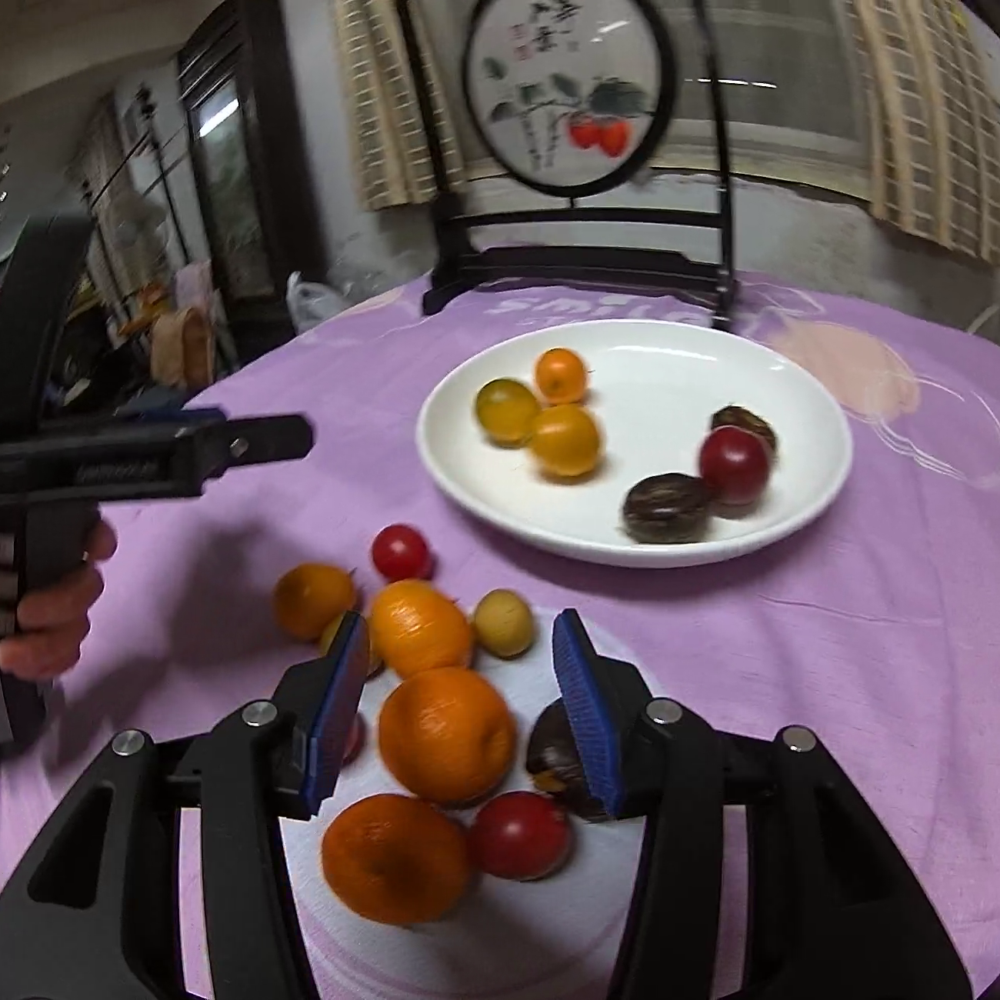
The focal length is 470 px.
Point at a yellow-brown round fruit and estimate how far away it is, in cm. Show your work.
Location: (502, 619)
Edge pixels: (492, 590), (514, 656)
Apparent span = sqrt((514 - 492)^2 + (656 - 590)^2) = 70 px
True span: about 2.7 cm
Depth = focal length * true span / apparent span = 470 * 2.7 / 70 = 18.1 cm
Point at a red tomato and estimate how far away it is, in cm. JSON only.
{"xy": [733, 463], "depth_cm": 18.8}
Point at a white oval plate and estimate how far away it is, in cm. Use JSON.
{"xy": [661, 380], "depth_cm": 31.7}
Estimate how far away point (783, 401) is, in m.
0.256
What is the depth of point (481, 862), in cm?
10.8
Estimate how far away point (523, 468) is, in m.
0.266
